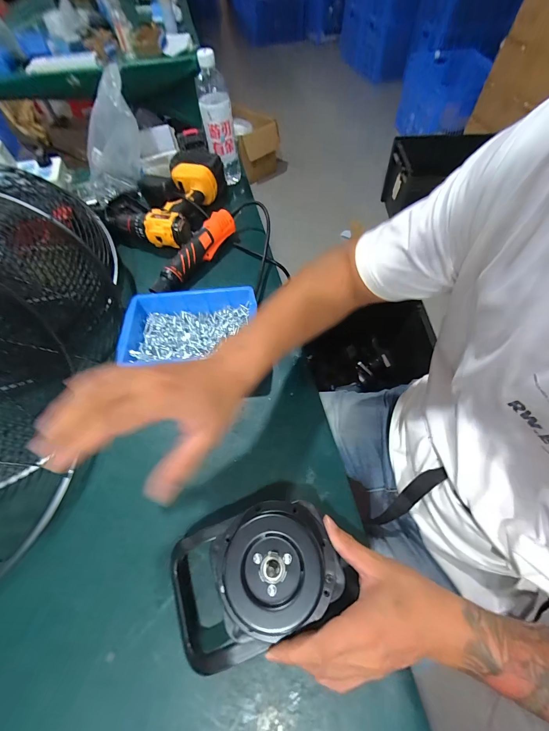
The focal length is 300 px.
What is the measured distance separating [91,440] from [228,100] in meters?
0.713

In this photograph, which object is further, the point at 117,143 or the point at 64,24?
the point at 64,24

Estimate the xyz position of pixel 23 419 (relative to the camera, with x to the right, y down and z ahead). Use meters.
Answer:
(-0.319, 0.069, 0.379)

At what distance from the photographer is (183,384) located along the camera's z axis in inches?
9.83

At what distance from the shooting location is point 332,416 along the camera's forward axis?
0.612 metres

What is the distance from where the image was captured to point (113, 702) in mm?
287

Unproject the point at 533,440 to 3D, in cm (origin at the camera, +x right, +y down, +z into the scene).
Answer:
(23.1, 6.7, 26.6)

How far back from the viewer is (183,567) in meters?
0.336

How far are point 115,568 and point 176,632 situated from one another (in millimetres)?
97

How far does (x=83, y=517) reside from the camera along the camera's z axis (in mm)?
369

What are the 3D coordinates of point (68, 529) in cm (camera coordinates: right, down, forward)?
(-25.1, 20.0, 36.3)

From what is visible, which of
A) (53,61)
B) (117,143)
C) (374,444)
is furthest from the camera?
(53,61)

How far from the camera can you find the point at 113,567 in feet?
1.124

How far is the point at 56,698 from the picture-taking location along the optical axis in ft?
0.944

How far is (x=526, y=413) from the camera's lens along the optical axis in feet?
0.834

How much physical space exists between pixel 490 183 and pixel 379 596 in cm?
35.7

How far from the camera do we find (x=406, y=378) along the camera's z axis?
3.650ft

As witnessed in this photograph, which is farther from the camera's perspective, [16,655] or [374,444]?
[374,444]

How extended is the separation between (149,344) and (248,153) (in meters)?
2.200

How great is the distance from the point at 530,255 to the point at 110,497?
49.4 cm

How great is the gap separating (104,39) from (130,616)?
270.0 centimetres

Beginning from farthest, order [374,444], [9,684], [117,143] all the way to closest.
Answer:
[117,143] > [374,444] > [9,684]

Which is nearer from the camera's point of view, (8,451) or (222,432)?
(222,432)
